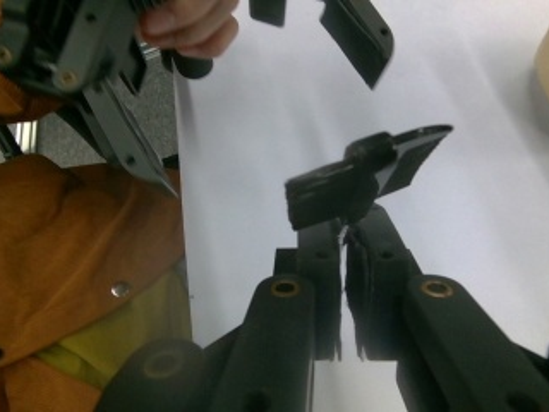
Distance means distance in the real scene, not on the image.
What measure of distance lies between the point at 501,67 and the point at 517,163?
0.258 ft

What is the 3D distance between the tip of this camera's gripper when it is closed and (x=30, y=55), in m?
0.116

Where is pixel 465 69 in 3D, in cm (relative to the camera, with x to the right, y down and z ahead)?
(14.3, -10.2, 26.7)

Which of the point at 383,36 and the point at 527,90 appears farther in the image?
the point at 527,90

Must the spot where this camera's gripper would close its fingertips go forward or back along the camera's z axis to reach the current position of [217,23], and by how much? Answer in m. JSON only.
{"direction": "forward", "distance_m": 0.074}

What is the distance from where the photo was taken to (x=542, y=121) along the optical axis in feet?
0.781

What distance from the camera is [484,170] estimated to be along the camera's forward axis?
23.8cm

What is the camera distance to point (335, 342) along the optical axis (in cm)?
7.8

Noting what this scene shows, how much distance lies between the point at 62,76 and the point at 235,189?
165 mm

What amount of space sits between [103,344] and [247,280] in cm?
13.8

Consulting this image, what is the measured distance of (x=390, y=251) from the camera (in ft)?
0.250

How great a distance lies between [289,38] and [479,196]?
205mm

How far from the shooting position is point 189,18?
6.69 inches

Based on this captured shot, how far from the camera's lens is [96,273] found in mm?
330

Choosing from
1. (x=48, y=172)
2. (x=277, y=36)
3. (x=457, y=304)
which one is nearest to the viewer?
(x=457, y=304)

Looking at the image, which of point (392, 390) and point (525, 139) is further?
point (525, 139)

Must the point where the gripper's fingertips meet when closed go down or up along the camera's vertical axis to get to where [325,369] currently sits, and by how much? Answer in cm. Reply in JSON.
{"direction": "down", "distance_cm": 9.3}

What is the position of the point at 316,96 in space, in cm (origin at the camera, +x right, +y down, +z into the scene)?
(3.4, -8.6, 29.3)

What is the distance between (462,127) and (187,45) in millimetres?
188

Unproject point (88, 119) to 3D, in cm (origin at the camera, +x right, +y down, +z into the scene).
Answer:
(-6.2, -2.9, 13.0)

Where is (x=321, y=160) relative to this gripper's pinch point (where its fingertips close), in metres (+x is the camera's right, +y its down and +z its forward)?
(0.017, -0.040, 0.162)

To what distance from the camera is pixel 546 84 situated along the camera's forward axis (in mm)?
236

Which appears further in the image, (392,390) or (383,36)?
(392,390)

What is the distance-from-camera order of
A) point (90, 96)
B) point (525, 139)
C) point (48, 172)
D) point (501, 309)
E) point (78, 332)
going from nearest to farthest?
point (90, 96)
point (501, 309)
point (525, 139)
point (78, 332)
point (48, 172)

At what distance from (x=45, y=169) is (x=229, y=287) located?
11.34 inches

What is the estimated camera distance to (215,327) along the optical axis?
251 mm

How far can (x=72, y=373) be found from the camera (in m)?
0.287
